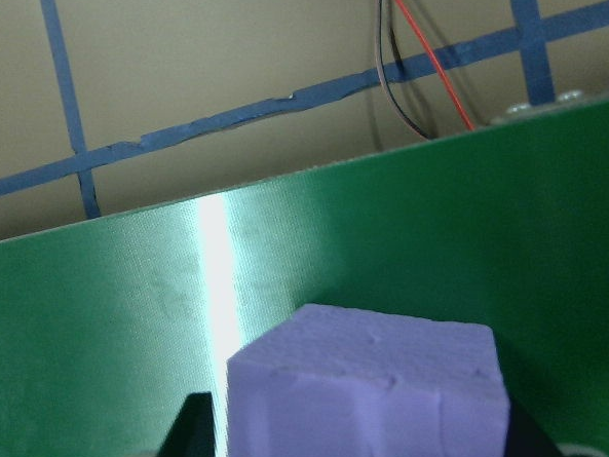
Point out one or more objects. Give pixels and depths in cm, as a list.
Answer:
- block (371, 397): 10.8 cm

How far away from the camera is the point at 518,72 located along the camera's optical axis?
7.91 inches

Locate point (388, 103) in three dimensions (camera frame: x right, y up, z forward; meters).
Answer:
(0.039, 0.058, 0.219)

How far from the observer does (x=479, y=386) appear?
0.352ft

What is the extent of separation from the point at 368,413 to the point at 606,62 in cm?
17.4

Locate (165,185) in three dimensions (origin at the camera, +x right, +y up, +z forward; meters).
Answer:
(-0.075, 0.023, 0.258)

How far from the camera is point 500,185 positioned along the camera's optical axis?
144 millimetres

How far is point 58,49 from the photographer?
10.69 inches

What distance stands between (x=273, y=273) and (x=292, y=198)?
0.090 feet

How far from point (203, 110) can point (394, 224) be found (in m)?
0.138

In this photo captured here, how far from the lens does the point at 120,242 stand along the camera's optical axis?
7.38 inches

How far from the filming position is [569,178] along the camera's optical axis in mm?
138

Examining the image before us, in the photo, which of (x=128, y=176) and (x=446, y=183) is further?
(x=128, y=176)

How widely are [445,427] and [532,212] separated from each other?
0.071 metres

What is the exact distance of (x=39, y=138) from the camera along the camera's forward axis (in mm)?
282

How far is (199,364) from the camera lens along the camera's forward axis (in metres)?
0.181

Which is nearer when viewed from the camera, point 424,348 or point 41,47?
point 424,348

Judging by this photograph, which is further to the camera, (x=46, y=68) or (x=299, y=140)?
(x=46, y=68)
